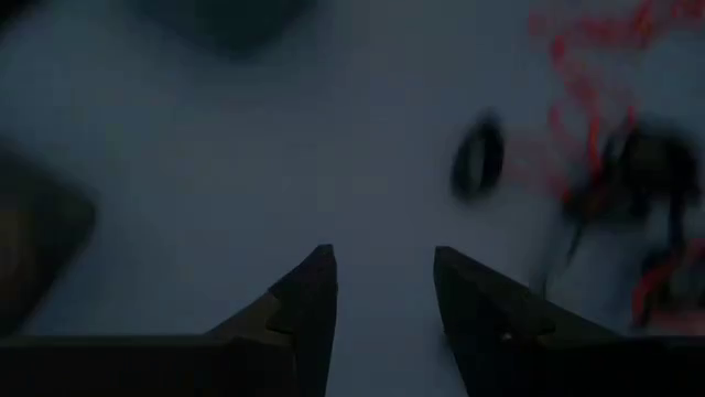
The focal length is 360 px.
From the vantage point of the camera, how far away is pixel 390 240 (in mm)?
226

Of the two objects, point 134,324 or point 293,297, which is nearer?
point 293,297

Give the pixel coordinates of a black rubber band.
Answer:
(475, 162)

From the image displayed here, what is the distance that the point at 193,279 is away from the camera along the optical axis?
217 mm

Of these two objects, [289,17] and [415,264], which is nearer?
[415,264]

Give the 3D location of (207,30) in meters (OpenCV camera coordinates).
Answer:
(-0.101, -0.117, 0.242)

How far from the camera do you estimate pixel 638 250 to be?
226 millimetres

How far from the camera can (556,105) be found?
10.13 inches

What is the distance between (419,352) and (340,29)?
23.7 cm

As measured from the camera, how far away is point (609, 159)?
0.225 m

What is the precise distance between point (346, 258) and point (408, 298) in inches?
1.75

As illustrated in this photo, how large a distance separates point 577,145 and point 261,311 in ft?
0.849

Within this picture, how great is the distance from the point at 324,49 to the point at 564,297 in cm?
23.7

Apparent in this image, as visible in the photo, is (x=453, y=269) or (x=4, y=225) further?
(x=4, y=225)

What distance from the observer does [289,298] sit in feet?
0.232

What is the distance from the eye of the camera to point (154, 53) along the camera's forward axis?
26.7 centimetres

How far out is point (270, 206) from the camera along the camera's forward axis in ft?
0.760

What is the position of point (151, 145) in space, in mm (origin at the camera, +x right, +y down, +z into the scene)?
(-140, -39, 244)
